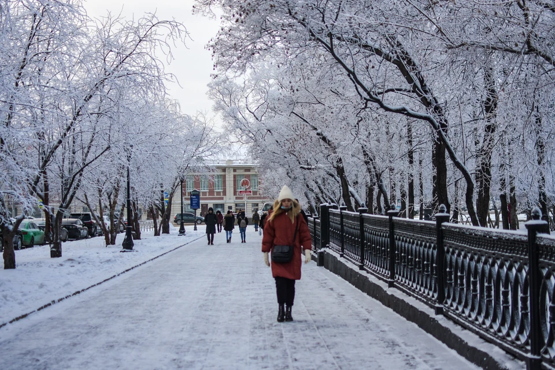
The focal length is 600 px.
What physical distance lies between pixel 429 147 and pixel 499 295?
772 inches

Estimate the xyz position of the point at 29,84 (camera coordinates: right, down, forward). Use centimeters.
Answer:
(-516, -210, 1250)

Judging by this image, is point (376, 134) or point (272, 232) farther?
point (376, 134)

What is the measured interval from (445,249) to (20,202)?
951cm

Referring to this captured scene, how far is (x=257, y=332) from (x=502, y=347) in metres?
3.20

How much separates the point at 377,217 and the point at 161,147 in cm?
1612

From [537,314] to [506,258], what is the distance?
652 mm

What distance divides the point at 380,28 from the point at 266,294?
5.39 meters

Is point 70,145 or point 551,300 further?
point 70,145

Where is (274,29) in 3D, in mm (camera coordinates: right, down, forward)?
(-59, -2883, 11125)

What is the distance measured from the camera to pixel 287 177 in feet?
129

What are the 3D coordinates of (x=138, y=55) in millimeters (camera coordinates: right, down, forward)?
(-3613, -3373, 15625)

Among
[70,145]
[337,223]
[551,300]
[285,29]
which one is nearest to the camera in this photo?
[551,300]

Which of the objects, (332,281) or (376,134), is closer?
(332,281)

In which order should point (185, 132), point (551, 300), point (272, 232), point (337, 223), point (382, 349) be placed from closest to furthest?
point (551, 300) → point (382, 349) → point (272, 232) → point (337, 223) → point (185, 132)

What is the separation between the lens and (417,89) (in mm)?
13344

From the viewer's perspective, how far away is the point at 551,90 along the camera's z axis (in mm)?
9766

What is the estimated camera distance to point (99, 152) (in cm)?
2056

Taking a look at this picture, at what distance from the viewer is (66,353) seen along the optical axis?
660cm

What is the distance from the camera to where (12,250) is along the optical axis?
638 inches

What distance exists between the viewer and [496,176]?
2244cm

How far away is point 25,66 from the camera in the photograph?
41.2 ft

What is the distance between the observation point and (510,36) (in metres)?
8.70
